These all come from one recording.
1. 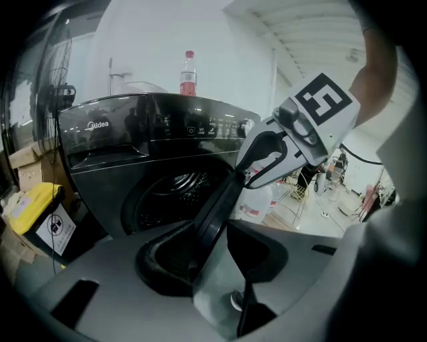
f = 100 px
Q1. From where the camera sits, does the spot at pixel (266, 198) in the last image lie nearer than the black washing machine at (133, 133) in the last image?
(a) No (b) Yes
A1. a

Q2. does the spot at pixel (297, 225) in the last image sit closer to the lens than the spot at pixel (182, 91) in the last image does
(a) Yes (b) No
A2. b

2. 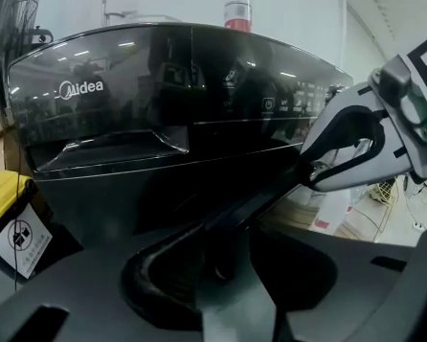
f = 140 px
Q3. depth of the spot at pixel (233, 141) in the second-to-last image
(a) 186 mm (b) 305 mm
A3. b

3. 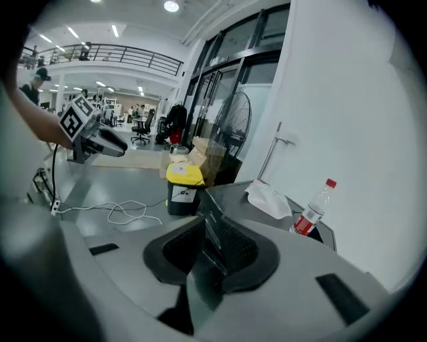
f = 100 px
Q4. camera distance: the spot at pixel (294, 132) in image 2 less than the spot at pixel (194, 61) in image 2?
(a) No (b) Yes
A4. a

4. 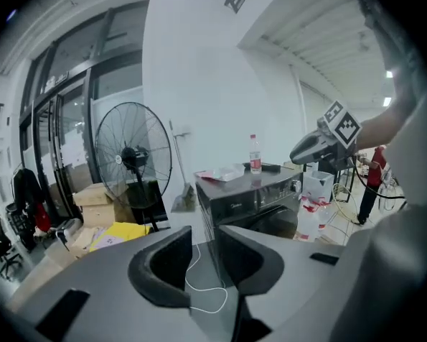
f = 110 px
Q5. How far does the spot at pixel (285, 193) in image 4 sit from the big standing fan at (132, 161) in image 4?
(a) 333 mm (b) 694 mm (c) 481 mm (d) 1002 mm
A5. d

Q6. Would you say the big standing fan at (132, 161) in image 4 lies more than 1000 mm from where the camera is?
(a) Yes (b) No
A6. b

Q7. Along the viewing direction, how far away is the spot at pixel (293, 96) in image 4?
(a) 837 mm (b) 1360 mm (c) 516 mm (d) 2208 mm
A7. b

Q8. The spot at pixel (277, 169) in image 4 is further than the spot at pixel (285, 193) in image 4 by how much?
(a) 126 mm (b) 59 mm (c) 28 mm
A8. a

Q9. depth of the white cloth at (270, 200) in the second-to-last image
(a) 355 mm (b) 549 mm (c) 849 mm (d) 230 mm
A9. a

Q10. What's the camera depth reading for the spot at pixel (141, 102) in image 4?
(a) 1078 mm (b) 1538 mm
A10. a

